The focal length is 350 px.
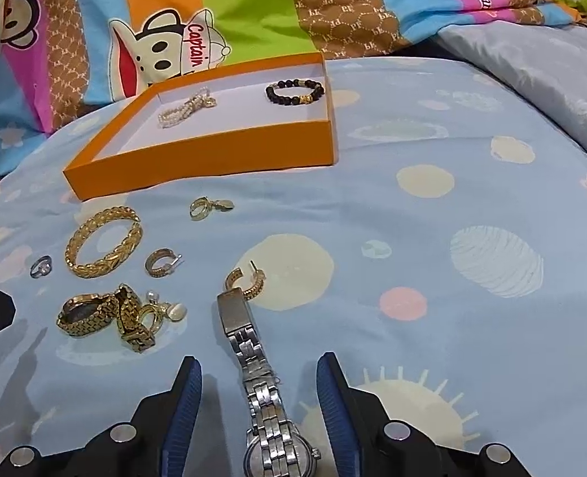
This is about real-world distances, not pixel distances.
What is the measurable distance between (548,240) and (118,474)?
20.3cm

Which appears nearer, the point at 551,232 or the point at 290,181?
the point at 551,232

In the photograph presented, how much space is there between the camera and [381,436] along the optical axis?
0.231 feet

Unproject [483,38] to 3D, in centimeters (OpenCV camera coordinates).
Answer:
(25.6, -27.2, 35.8)

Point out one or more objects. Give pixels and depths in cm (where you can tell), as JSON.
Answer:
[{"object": "orange tray", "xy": [200, 158], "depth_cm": 22.3}, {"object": "gold watch", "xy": [104, 319], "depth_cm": 15.1}, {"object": "silver ring", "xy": [39, 266]}, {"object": "silver watch", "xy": [271, 409], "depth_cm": 10.8}, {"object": "black bead bracelet", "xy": [295, 91]}, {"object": "gold bangle", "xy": [103, 243]}]

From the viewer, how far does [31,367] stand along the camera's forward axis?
0.138m

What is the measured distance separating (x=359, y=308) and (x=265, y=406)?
0.181 feet

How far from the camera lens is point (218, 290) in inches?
6.24

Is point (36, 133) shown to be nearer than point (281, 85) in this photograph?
No

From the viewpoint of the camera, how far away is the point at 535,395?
9.7 cm

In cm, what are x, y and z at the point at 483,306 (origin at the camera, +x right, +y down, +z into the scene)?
(8.1, 2.6, 13.0)

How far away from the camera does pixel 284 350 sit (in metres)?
0.131

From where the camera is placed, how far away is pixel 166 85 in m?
0.381

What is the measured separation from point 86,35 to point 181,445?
711 millimetres

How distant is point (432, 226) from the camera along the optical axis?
6.63 inches

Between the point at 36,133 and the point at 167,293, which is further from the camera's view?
the point at 36,133

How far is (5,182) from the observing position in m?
0.355

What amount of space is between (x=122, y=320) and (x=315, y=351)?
8.9cm
